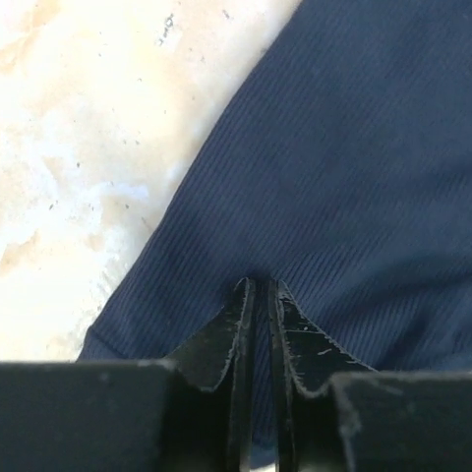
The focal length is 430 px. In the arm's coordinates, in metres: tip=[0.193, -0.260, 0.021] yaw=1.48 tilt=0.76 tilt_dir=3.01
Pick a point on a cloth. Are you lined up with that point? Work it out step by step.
Cloth: at (430, 174)
Where the gripper would land, going straight down: (260, 285)
Offset right in the image ≈ 0.061 m
Offset up in the image ≈ 0.042 m
Image right, in the arm's axes = (cos(yaw), sin(yaw)) = (cos(1.48), sin(1.48)) = (0.091, 0.996)
Image up, in the arm's axes = (-sin(yaw), cos(yaw)) = (-0.996, 0.091)
Move = offset right × image right + offset up × image up = 0.061 × (0.091, 0.996) + 0.042 × (-0.996, 0.091) = (-0.036, 0.065) m
Target = tip + move = (0.193, -0.260) + (-0.036, 0.065) = (0.157, -0.195) m
Length of the move = √((-0.036)² + 0.065²) = 0.074 m
Lined up (within 0.02 m)? 0.074 ≥ 0.02, so no
